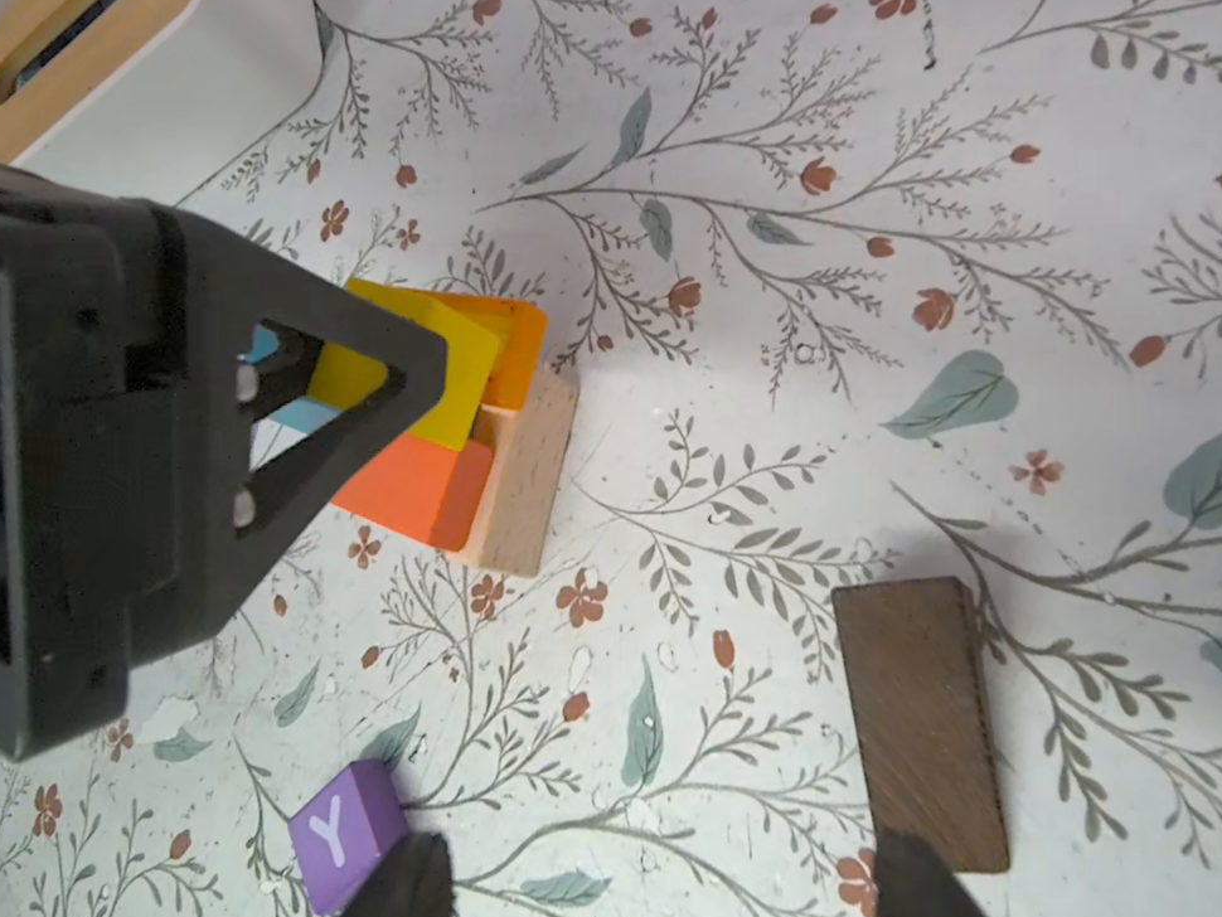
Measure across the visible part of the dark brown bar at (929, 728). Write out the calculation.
Real size ≈ 3.0 cm
Opposite edges: (859, 739), (991, 720)
Size in the image = √((991 − 859)² + (739 − 720)²) = 133 px
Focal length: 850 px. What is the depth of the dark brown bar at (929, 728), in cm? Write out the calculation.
Distance = focal length × real size / size in the image = 850 × 3.0 / 133 = 19.2 cm
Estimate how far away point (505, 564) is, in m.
0.253
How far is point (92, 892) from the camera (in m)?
0.315
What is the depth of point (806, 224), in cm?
25.7
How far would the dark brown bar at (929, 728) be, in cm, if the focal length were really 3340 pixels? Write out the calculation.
Distance = focal length × real size / size in the image = 3340 × 3.0 / 133 = 75.3 cm
